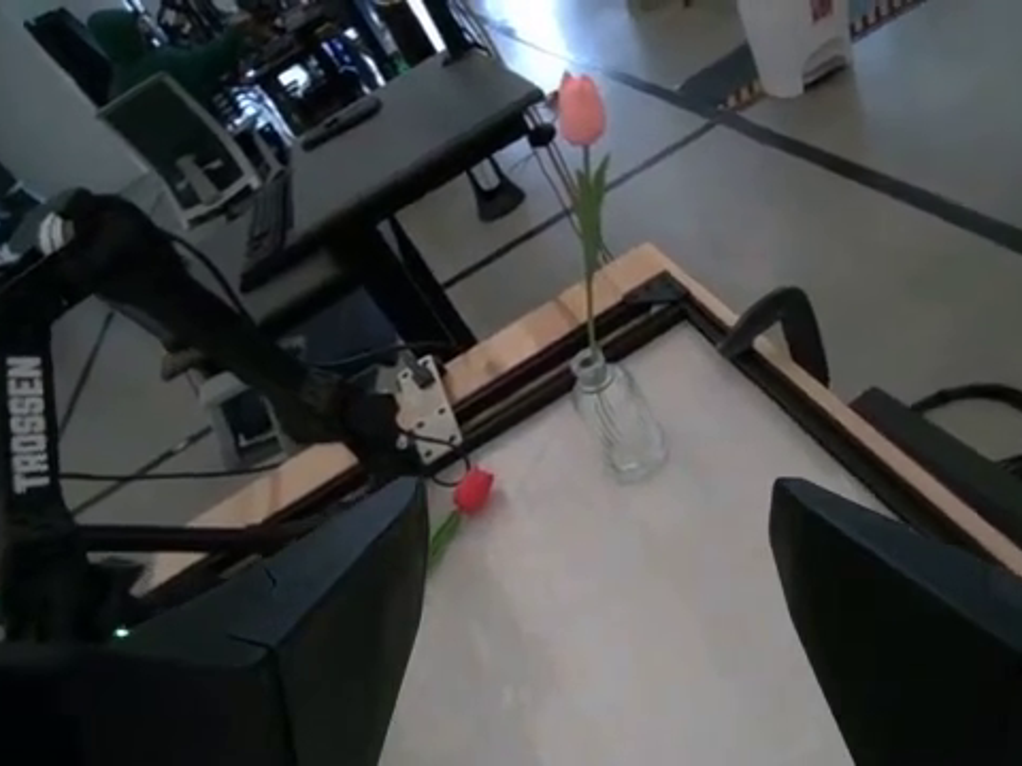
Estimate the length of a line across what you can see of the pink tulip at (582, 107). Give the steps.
Real size: about 4.7 cm
Endpoints: (582, 75), (582, 145)
Size in the image = 145 - 75 = 70 px
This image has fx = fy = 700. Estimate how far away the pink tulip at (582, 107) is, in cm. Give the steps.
Distance from the camera = focal length * real size / size in the image = 700 * 4.7 / 70 = 47.0 cm
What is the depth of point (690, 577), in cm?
55.3
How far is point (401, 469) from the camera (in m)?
0.752
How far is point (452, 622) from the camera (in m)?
0.626
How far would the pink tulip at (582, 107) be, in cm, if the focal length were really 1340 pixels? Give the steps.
Distance from the camera = focal length * real size / size in the image = 1340 * 4.7 / 70 = 90.0 cm
